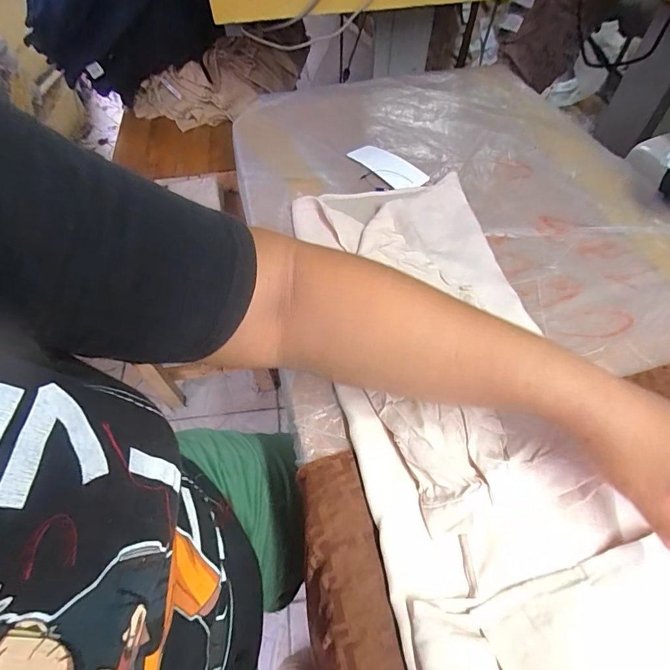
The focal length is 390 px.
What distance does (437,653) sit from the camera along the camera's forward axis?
0.757ft

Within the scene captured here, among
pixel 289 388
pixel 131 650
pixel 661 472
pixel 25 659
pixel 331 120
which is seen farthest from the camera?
pixel 331 120

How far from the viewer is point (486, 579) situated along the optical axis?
0.26 metres

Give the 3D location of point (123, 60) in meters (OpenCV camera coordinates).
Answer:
(-0.482, -0.625, 0.891)

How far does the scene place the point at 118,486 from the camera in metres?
0.17

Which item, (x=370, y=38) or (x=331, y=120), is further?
(x=370, y=38)

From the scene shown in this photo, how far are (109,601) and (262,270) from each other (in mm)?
168

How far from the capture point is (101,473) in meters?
0.16

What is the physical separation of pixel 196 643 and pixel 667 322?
0.47 meters

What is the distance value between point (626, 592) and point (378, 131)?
0.59 metres

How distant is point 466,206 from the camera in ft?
1.57

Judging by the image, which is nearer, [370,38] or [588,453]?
[588,453]

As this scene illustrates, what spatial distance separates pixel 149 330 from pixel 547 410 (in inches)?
8.31

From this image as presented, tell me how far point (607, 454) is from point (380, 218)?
313 millimetres

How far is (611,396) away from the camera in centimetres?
20.8

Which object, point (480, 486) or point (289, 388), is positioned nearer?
point (480, 486)

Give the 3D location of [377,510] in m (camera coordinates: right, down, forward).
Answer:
(0.031, 0.129, 0.286)

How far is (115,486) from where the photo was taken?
0.546 ft

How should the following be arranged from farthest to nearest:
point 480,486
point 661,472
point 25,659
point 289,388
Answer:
point 289,388 > point 480,486 > point 661,472 > point 25,659

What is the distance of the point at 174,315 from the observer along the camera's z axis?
183 mm

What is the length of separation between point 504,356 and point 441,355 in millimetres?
34

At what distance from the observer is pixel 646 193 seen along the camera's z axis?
1.541 feet

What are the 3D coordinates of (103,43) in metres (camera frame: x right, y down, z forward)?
(-0.498, -0.627, 0.841)
